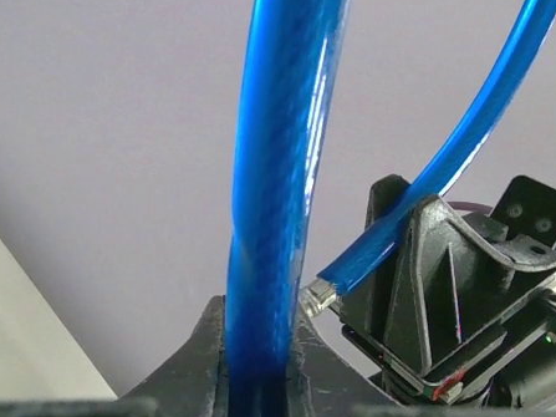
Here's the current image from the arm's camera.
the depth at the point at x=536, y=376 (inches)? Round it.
12 in
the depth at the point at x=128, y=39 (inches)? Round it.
30 in
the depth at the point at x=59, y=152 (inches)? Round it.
30 in
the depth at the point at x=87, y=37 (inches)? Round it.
30 in
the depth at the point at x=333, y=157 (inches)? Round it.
29 in
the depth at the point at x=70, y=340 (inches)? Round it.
29 in
